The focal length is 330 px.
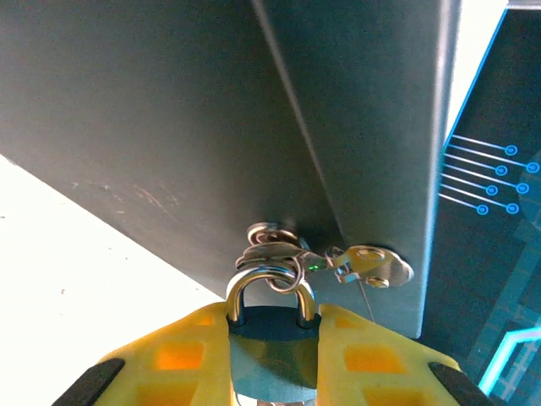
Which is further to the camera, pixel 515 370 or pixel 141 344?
pixel 515 370

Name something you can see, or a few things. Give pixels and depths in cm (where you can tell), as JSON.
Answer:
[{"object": "shackle", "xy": [269, 283]}, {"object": "small teal padlock", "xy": [269, 342], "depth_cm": 7.0}]

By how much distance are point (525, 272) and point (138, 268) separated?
0.615 meters

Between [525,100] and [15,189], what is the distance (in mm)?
705

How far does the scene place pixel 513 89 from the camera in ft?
1.859

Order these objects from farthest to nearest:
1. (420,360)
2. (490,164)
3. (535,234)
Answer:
(490,164), (535,234), (420,360)

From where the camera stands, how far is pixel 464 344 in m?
0.576

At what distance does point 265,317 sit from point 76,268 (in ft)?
0.344

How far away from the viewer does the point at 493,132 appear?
578mm

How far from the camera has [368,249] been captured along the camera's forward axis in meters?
0.073

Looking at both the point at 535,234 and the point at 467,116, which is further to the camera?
the point at 467,116

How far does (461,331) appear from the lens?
0.580 m

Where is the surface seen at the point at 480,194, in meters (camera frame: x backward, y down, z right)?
(-0.581, -0.014, 0.374)

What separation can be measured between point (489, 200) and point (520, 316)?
19.8 centimetres

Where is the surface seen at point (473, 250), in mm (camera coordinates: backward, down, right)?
(-580, 86, 361)

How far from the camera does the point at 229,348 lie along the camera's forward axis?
66 millimetres

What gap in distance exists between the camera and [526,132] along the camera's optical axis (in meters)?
0.550

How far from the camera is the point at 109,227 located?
14.9 centimetres
